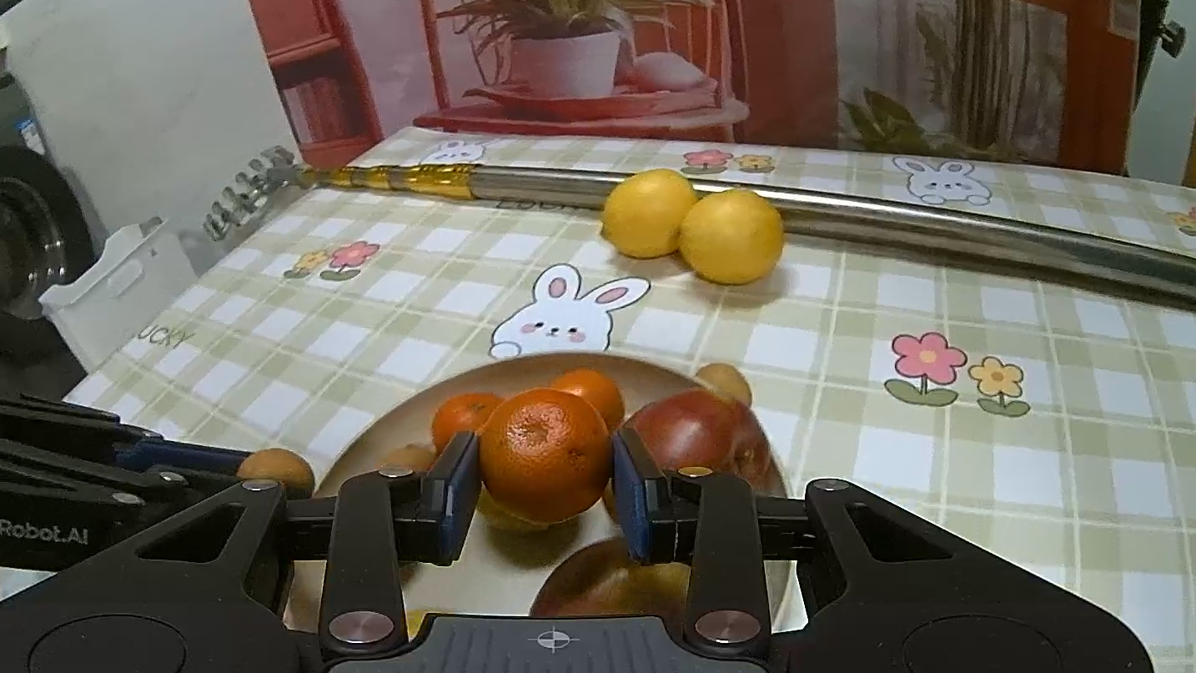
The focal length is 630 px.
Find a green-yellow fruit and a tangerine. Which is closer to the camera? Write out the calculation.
Green-yellow fruit: at (646, 210), depth ≈ 37.0 cm
Tangerine: at (544, 451), depth ≈ 13.6 cm
Comparison: 13.6 < 37.0
Answer: tangerine
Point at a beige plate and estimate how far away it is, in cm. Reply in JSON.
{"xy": [498, 575], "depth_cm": 23.1}
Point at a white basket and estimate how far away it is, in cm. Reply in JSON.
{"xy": [141, 270], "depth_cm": 107.9}
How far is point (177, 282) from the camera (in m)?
1.158
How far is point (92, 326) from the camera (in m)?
0.982
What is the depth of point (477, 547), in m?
0.243
